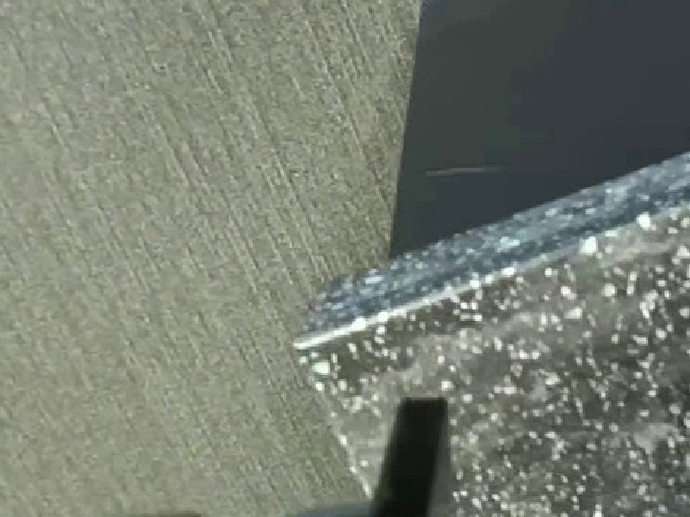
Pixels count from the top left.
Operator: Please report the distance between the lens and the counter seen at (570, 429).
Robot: 10.1in.
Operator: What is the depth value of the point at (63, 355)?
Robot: 49.5in.
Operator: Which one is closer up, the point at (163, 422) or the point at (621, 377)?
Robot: The point at (621, 377).
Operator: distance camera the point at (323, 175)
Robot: 45.4in.
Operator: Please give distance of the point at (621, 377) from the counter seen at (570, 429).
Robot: 0.7in.
